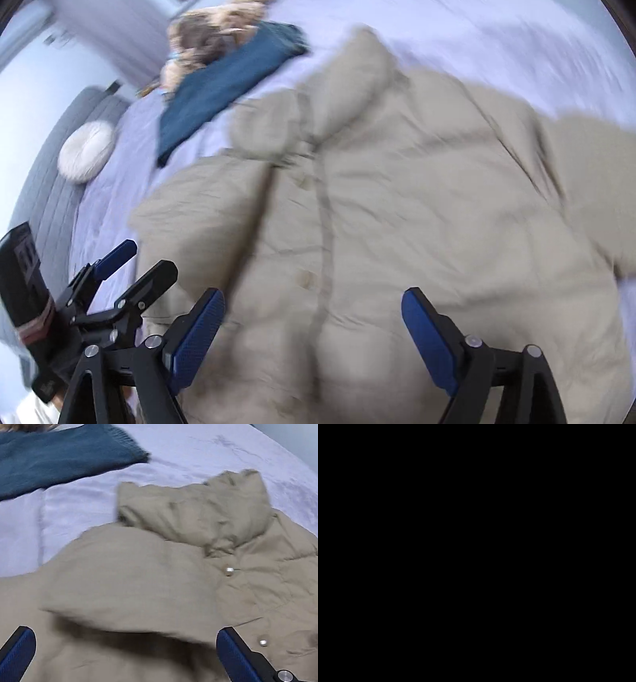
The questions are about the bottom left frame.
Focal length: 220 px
distance from camera to the folded dark blue garment near (43, 465): 37.5 centimetres
Distance (the point at (272, 442), the folded dark blue garment near (43, 465)): 88.6 centimetres
viewer distance to the point at (28, 501): 32.9 centimetres
depth at the point at (5, 557): 24.5 centimetres
measured distance the point at (121, 626) to the point at (79, 642): 4.7 centimetres
the point at (280, 448) or the point at (79, 642) in front: The point at (79, 642)
the point at (190, 513) depth value: 28.1 centimetres
